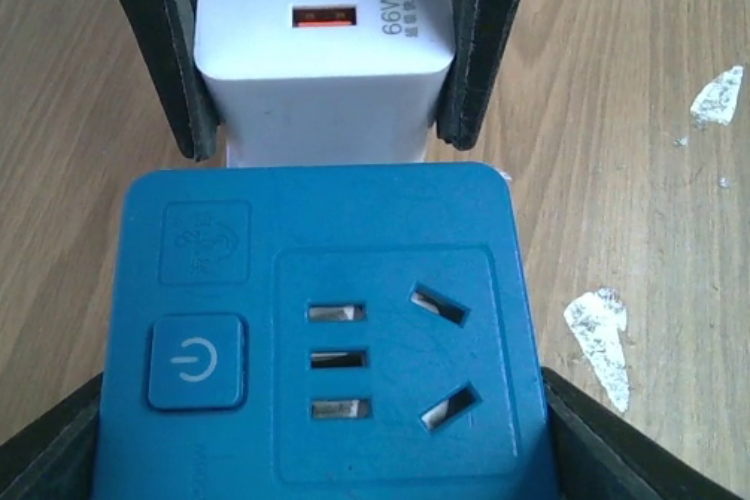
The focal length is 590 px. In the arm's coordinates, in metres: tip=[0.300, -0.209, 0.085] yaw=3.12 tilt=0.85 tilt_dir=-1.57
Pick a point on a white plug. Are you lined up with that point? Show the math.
White plug: at (324, 52)
Where the gripper would land if lowered vertically: (328, 407)
Error right in the image ≈ 0.000 m
Error up in the image ≈ 0.062 m
Image right, in the arm's axes = (cos(yaw), sin(yaw)) = (cos(3.12), sin(3.12)) = (-1.000, 0.022)
Image up, in the arm's axes = (-sin(yaw), cos(yaw)) = (-0.022, -1.000)
Move = error right × image right + error up × image up = 0.000 × (-1.000, 0.022) + 0.062 × (-0.022, -1.000) = (-0.001, -0.062) m
Goal = tip + move = (0.300, -0.209) + (-0.001, -0.062) = (0.299, -0.271) m
Distance to move = √((-0.001)² + (-0.062)²) = 0.062 m
Lined up (within 0.02 m)? 0.062 ≥ 0.02, so no
